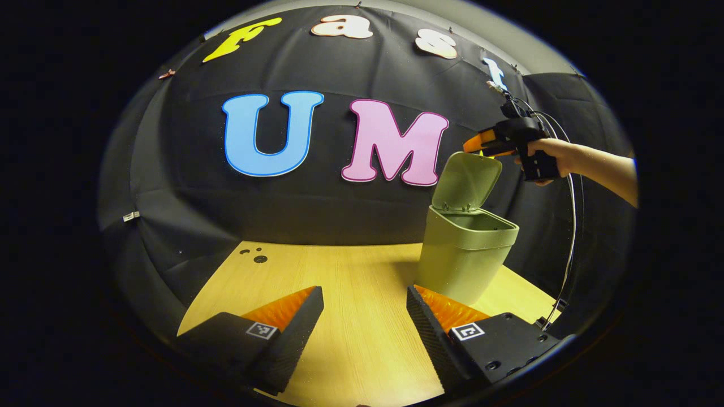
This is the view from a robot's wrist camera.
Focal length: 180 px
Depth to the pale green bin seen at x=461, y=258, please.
The pale green bin seen at x=461, y=258 sits about 32.5 centimetres away.
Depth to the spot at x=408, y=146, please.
The spot at x=408, y=146 sits about 55.6 centimetres away.
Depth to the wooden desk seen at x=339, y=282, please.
The wooden desk seen at x=339, y=282 sits about 51.3 centimetres away.
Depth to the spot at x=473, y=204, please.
The spot at x=473, y=204 sits about 48.3 centimetres away.
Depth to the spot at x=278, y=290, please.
The spot at x=278, y=290 sits about 43.3 centimetres away.
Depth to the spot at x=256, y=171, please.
The spot at x=256, y=171 sits about 47.0 centimetres away.
